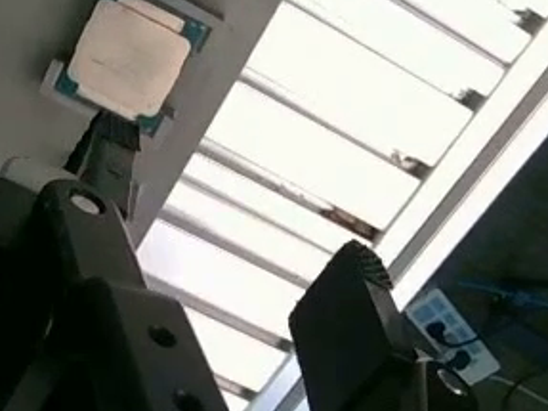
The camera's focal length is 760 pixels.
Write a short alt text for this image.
A black robotic gripper reaches towards a computer chip beside a brightly lit slatted frame.
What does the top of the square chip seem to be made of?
It seems to be made of metal.
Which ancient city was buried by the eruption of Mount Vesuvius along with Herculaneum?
Pompeii
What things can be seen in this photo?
A computer processor, black gripper fingers, a bright white slatted structure, a grey surface, and a power strip with cables.
Checking: how far is the cpu @ (130,54) from my camera right now?
Roughly 12.4in.
